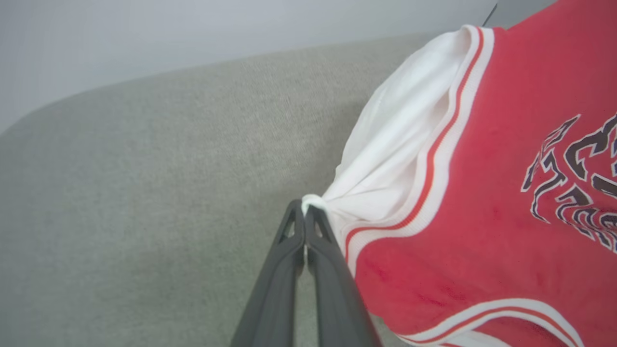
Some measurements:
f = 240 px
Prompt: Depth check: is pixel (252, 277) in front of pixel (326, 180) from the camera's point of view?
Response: Yes

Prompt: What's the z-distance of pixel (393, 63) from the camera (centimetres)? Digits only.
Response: 30.3

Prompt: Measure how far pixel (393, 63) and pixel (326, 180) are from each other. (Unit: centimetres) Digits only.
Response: 19.3

